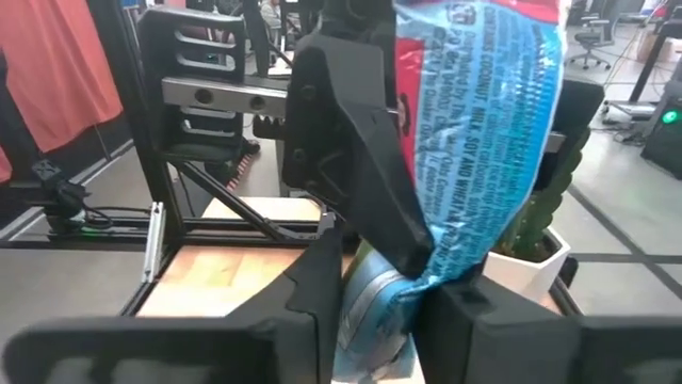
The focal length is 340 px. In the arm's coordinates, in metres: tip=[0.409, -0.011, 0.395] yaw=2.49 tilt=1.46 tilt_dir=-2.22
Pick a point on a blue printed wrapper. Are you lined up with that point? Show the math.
Blue printed wrapper: pixel (480, 48)
Going straight down, the gripper lands at: (372, 247)
Error right in the image ≈ 0.019 m
Error up in the image ≈ -0.012 m (measured parallel to the ground, though from here the point appears above the landing spot)
Image right, in the arm's axes = (cos(yaw), sin(yaw)) = (cos(2.49), sin(2.49)) = (-0.795, 0.606)
Image up, in the arm's axes = (-sin(yaw), cos(yaw)) = (-0.606, -0.795)
Move = error right × image right + error up × image up = 0.019 × (-0.795, 0.606) + (-0.012) × (-0.606, -0.795) = (-0.008, 0.021) m
New position = tip + move = (0.409, -0.011) + (-0.008, 0.021) = (0.401, 0.010) m
Distance to move = √((-0.008)² + 0.021²) = 0.022 m
Lined up (within 0.02 m)? 0.022 ≥ 0.02, so no
